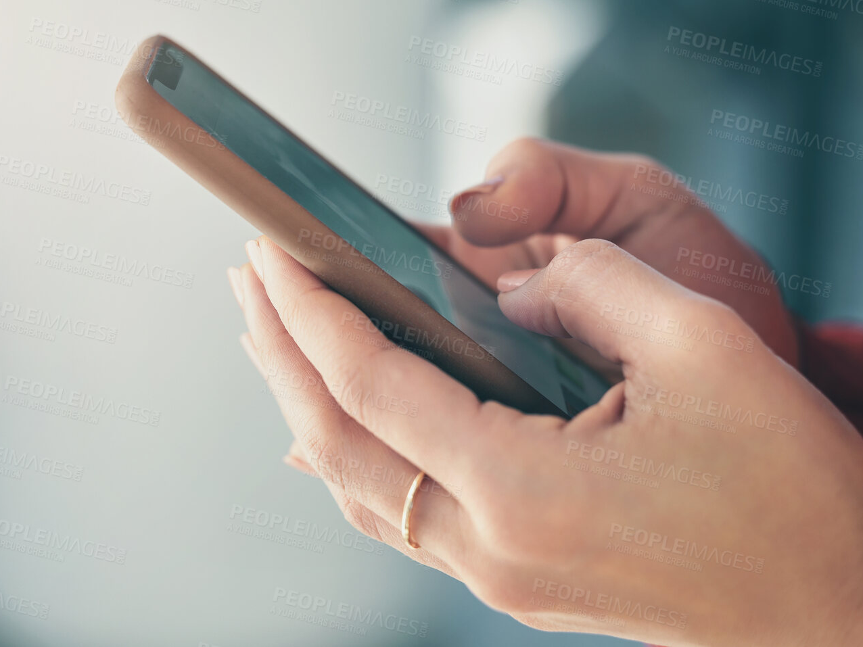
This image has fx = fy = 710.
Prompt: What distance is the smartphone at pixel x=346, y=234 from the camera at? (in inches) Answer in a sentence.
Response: The estimated depth of the smartphone at pixel x=346, y=234 from the camera is 6.9 inches.

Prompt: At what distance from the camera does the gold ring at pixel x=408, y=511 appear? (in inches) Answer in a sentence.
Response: By my estimate, the gold ring at pixel x=408, y=511 is 6.9 inches from the camera.

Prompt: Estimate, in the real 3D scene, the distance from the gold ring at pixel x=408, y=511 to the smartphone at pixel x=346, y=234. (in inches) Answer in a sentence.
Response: The gold ring at pixel x=408, y=511 and the smartphone at pixel x=346, y=234 are 2.8 inches apart.

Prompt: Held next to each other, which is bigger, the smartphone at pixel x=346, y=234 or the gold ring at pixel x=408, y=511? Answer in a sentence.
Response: Taking the smartphone at pixel x=346, y=234 and the gold ring at pixel x=408, y=511 at their real sizes, the bigger is the smartphone.

